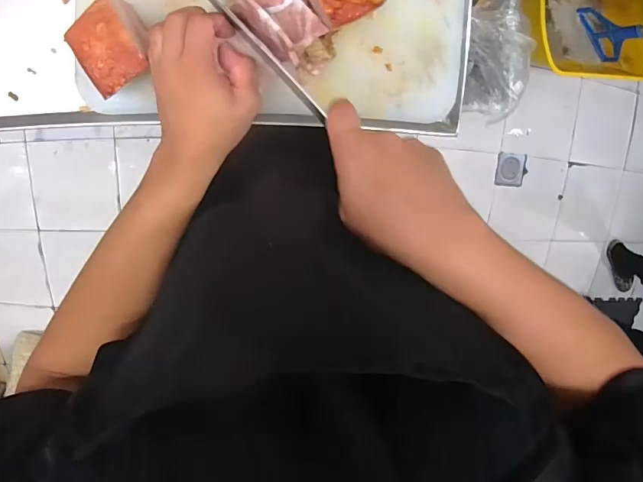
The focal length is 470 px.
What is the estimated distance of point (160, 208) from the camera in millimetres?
360

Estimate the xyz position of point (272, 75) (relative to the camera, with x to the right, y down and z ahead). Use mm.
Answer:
(-40, -146, 395)

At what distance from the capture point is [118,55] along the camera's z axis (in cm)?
34.3

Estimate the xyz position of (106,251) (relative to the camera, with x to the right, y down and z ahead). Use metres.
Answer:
(-0.173, 0.009, 0.352)

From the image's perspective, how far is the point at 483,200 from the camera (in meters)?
1.520

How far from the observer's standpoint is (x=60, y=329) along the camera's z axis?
0.328 m

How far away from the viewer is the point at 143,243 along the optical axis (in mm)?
354

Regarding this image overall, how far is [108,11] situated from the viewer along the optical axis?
1.077 ft

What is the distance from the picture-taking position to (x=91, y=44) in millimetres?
338

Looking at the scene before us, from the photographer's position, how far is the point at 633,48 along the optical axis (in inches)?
40.94

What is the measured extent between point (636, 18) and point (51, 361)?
1519mm

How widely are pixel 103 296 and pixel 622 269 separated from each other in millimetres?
2000

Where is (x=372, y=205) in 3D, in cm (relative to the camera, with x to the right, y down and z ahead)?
(3.4, -2.3, 30.6)

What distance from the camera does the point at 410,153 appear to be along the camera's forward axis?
0.317 meters
